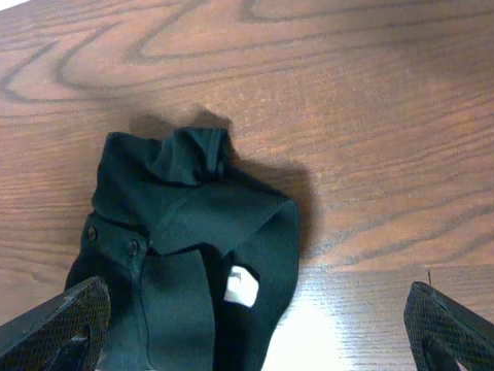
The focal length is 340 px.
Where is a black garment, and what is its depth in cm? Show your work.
Position in the image: (188, 220)
Edges: (82, 248), (298, 250)
Apparent size = √((298 − 82)² + (250 − 248)²) = 216 px
Real size ≈ 18.7 cm
Depth = focal length × real size / apparent size = 340 × 18.7 / 216 = 29.4 cm
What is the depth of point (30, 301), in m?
0.40
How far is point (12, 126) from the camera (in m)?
0.42
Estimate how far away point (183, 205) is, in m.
0.28
